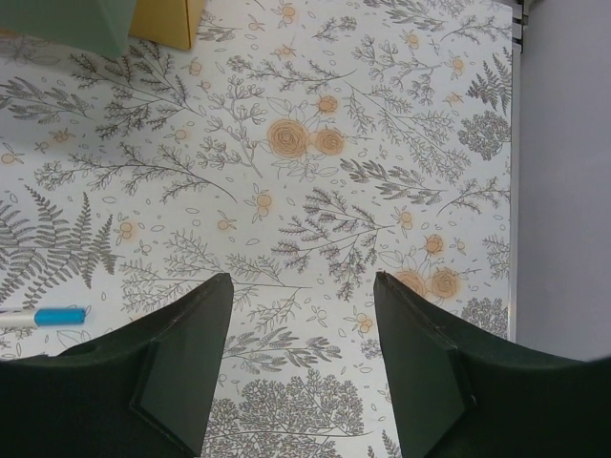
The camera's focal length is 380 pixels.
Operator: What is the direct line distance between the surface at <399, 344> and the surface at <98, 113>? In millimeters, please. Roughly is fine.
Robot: 322mm
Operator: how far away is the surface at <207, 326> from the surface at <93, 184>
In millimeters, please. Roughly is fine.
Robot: 252mm
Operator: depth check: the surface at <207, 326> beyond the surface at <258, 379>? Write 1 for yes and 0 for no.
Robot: 0
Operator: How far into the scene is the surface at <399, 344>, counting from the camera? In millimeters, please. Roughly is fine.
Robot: 111mm
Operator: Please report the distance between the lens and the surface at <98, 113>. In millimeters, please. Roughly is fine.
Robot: 319mm
